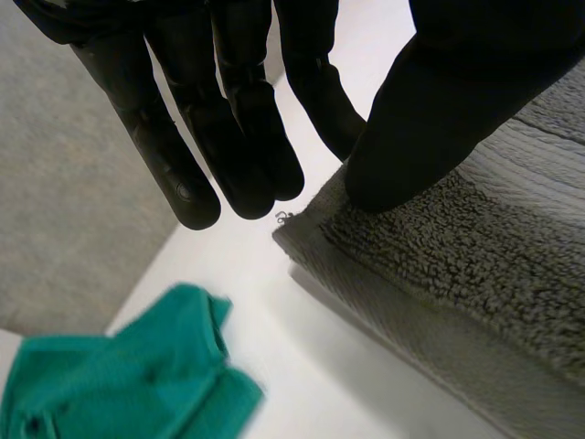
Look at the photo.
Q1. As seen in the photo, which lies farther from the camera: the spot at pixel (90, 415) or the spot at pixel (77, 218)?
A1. spot at pixel (77, 218)

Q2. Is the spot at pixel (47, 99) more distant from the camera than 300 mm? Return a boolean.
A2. true

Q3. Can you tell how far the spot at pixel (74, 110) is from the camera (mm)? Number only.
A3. 557

